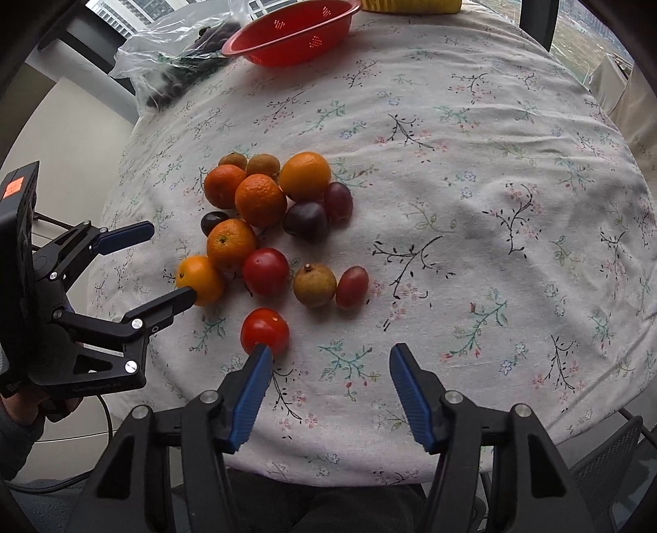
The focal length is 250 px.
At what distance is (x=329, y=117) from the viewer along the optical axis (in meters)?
0.192

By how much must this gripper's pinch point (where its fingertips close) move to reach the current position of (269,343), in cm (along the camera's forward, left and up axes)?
(1.9, 3.8, 0.0)

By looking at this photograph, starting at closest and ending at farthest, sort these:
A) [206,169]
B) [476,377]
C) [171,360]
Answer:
[476,377] → [171,360] → [206,169]

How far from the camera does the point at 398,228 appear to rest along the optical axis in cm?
15.6

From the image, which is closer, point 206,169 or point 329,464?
point 329,464

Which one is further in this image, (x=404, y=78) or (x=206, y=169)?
(x=206, y=169)

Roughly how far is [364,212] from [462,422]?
0.138 m

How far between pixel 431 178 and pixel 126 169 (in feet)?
1.577

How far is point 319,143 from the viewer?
187mm

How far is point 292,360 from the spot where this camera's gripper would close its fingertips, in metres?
0.048

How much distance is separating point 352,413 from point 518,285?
13.8 cm

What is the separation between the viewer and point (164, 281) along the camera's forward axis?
0.215 metres

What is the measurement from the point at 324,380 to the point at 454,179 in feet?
0.539

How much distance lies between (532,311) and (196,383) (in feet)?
0.860

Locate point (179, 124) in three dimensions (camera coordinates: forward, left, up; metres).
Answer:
(0.273, 0.228, 0.242)

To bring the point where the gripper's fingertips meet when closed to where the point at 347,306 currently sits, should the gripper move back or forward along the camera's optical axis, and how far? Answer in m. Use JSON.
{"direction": "forward", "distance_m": 0.022}

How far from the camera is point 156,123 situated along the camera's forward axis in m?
0.309

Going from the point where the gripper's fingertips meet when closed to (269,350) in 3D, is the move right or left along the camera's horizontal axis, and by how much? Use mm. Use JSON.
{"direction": "left", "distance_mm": 29}

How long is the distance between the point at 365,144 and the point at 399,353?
6.17 inches

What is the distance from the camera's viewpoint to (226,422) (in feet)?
0.217

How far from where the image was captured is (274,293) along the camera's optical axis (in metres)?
0.163

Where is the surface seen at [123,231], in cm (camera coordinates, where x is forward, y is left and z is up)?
(15.4, 17.1, 4.4)

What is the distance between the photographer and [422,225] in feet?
0.500

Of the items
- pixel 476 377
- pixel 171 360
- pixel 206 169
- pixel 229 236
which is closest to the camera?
pixel 476 377

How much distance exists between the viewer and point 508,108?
14.5 centimetres

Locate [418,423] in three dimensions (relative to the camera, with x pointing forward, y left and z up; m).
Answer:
(0.077, -0.032, -0.050)

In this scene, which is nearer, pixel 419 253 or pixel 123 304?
pixel 419 253
